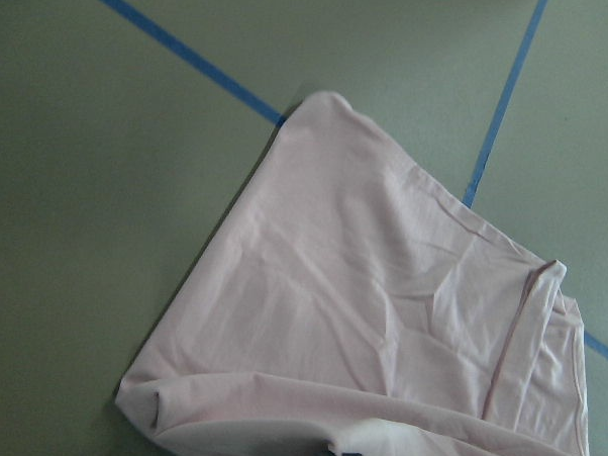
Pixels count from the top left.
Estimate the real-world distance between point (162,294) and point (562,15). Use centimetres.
approx 48.8 cm
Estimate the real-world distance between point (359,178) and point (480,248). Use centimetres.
approx 12.5 cm
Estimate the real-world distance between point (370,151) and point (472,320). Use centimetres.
approx 16.0 cm
